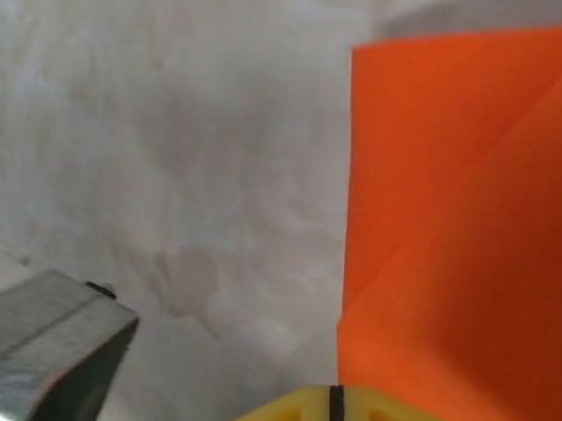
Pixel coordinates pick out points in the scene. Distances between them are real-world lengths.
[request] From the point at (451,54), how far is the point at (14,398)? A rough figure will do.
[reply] About 10 cm
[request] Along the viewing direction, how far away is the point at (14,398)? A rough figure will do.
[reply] About 10 cm
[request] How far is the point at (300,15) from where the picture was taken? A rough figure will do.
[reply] About 15 cm
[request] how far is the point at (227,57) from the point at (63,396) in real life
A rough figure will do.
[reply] About 10 cm
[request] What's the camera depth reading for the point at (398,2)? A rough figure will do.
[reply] About 13 cm
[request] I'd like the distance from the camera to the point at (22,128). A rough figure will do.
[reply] About 32 cm
